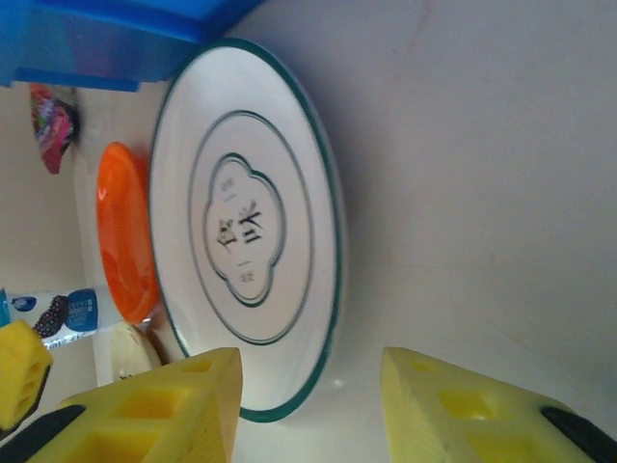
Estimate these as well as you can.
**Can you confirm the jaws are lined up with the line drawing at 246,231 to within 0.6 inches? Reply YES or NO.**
NO

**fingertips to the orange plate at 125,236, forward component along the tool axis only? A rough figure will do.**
24 centimeters from the fingertips.

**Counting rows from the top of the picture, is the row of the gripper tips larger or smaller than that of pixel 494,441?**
The row number is smaller for the gripper tips.

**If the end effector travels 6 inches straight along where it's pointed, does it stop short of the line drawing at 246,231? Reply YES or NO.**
NO

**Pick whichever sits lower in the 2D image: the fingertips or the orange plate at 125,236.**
The fingertips are lower in the 2D image.

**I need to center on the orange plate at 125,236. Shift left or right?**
Left, no doubt.

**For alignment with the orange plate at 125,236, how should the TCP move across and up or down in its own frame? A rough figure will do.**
Go 17 centimeters left and 9 centimeters down.

